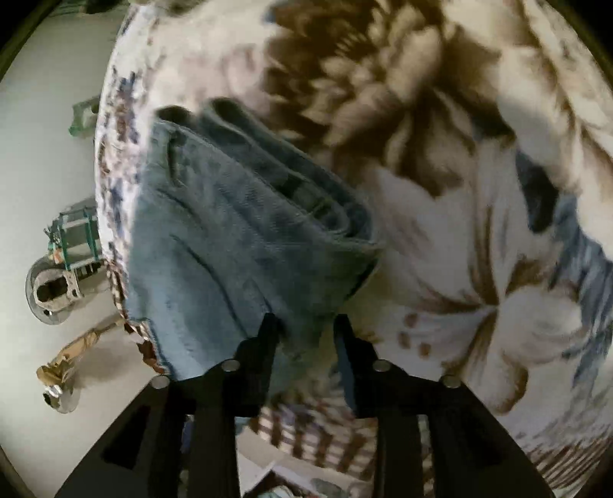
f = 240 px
- How much distance separates the camera from the floral bedspread at (479, 230) in cm?
- 10 centimeters
- Tell me the distance from the viewpoint to point (500, 318). Measure in cm.
- 10 centimeters
- Checking: how far is point (178, 90) from my camera right now in cm?
- 20 centimeters
- How far away does point (169, 86) sit from the point where this was shot in cm?
- 21 centimeters
- What depth would a depth sensor at the camera report for point (106, 316) in cm?
- 142 centimeters
- i need the depth for point (438, 284)
Measure in cm.
- 12 centimeters
